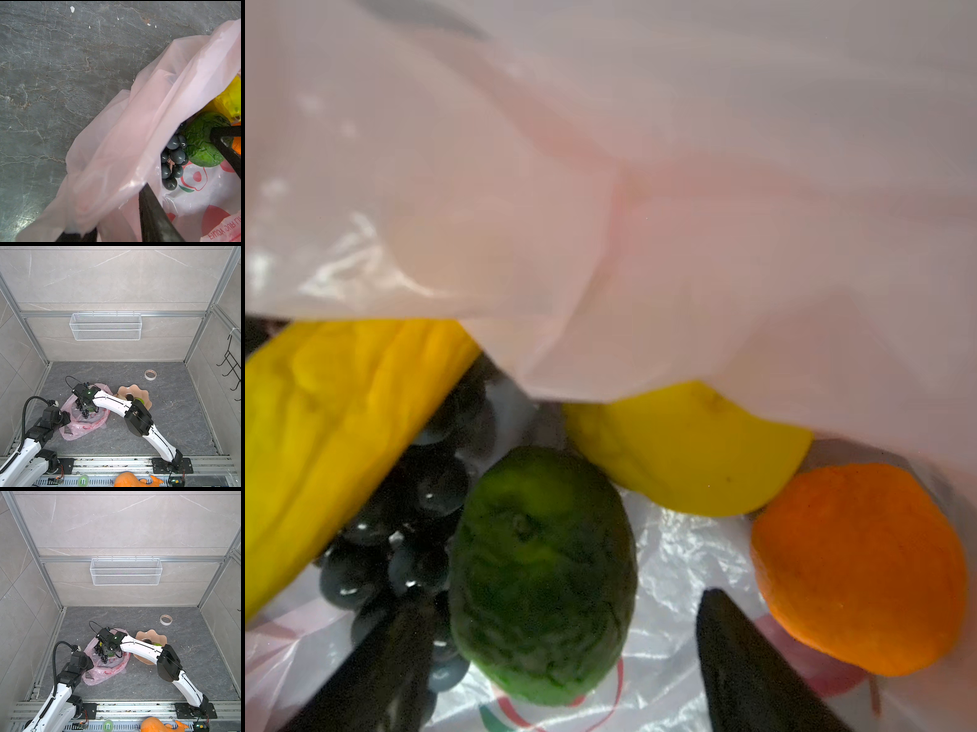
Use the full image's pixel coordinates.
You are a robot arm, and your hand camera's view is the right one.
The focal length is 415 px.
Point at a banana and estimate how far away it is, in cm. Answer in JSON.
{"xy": [275, 487], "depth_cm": 5.6}
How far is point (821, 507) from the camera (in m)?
0.124
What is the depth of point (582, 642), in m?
0.097
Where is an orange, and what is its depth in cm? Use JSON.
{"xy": [859, 562], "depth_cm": 11.4}
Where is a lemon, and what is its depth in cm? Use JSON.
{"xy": [693, 448], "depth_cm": 9.4}
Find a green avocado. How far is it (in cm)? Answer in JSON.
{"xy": [545, 576], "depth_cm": 9.5}
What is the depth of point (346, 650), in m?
0.156
